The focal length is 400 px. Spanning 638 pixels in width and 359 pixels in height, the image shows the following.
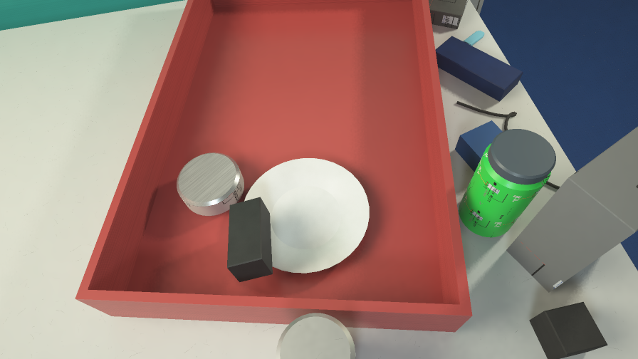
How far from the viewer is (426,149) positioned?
1.873ft

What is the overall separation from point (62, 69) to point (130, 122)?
21.1 cm

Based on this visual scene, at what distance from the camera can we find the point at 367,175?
0.554 meters

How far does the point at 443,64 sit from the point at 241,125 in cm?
33.8

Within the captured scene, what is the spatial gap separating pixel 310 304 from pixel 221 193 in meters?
0.198

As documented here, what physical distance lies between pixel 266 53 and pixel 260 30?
6.5 cm

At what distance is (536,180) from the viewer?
1.264 ft

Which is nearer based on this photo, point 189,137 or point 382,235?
point 382,235

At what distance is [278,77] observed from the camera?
0.669m

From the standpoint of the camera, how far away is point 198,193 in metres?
0.517

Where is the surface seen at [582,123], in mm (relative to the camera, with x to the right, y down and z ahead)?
(976, -207, 1483)

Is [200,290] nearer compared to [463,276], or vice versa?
[463,276]

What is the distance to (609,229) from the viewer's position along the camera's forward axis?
1.105 ft

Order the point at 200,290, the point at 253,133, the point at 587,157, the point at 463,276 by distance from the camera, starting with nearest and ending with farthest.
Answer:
the point at 463,276 → the point at 200,290 → the point at 253,133 → the point at 587,157

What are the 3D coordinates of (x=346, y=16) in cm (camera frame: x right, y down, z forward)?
(5.1, -30.1, 74.1)

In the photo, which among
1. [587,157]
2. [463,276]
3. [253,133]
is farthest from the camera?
[587,157]

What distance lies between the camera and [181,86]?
2.097 feet

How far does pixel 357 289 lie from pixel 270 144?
248 millimetres

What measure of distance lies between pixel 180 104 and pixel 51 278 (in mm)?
300

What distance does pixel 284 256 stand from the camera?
1.596 feet

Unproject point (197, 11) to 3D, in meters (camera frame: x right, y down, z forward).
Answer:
(-0.212, -0.294, 0.698)

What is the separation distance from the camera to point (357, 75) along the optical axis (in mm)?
659
